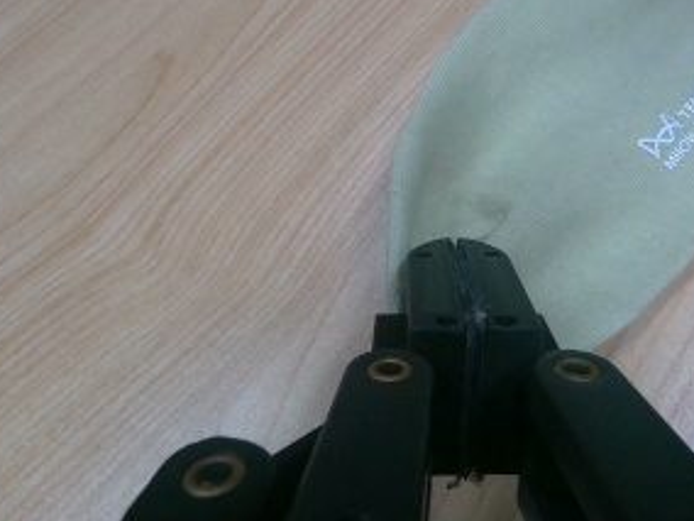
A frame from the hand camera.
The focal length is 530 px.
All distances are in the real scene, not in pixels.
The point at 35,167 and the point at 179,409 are 0.089 m apart.
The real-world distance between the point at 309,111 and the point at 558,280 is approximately 0.085 m.
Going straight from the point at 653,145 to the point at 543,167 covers 0.022 m.
